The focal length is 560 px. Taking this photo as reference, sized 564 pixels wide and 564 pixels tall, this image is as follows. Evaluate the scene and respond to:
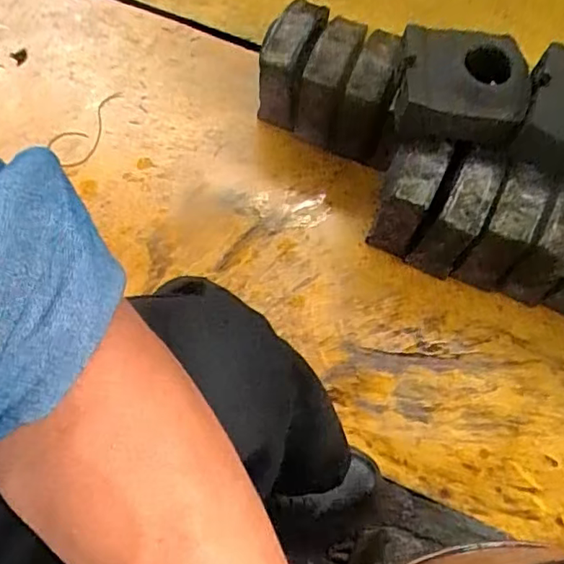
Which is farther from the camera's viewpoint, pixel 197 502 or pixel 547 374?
pixel 547 374

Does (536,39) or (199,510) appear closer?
(199,510)

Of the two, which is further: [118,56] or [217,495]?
[118,56]

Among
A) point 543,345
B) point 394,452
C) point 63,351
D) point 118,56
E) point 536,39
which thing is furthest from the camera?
point 536,39

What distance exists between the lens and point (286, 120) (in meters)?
0.994

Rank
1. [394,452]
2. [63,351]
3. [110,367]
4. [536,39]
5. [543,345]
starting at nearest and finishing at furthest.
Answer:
[63,351] → [110,367] → [394,452] → [543,345] → [536,39]

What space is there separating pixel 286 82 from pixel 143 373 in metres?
0.751

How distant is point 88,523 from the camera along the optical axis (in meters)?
0.222

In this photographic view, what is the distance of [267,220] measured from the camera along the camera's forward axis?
3.189 feet

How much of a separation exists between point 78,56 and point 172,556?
3.475 ft

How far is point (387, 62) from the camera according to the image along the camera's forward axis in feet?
2.949

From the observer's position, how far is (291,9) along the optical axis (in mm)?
856

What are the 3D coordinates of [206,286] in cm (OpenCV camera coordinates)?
(-4.5, 0.3, 33.9)

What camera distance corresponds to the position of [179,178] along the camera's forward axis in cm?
99.0

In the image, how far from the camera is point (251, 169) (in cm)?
99.9

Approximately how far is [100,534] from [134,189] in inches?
32.64

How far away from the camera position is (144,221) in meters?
0.985

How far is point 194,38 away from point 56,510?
96.5cm

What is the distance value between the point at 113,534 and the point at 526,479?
751 mm

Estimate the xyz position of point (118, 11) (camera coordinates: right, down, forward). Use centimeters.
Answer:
(-30.7, -50.9, 105.8)

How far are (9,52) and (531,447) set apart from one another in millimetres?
1144

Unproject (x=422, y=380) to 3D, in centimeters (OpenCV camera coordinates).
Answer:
(21.6, 15.1, 86.6)

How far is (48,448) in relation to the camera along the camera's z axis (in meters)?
0.223
